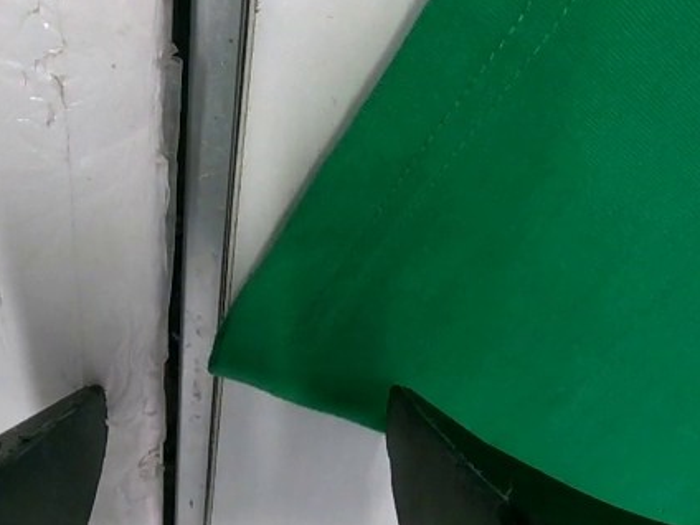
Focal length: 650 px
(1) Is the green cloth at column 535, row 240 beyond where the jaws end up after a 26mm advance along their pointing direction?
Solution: Nope
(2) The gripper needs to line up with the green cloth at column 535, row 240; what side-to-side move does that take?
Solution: Right by 59mm
